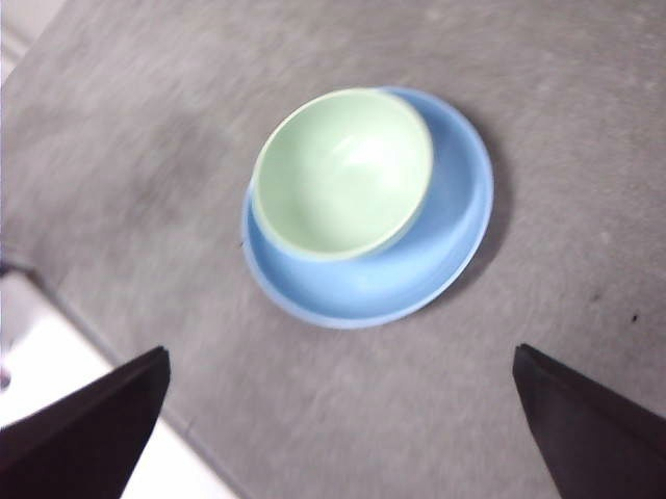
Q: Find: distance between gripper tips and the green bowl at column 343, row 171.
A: 281 millimeters.
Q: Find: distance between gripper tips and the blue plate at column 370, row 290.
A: 230 millimeters.
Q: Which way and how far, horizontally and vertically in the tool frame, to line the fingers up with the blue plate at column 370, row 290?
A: Right by 22 millimeters; down by 85 millimeters.
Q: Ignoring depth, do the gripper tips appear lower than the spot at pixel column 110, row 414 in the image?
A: No.
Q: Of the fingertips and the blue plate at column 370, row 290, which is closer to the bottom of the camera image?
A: The fingertips.
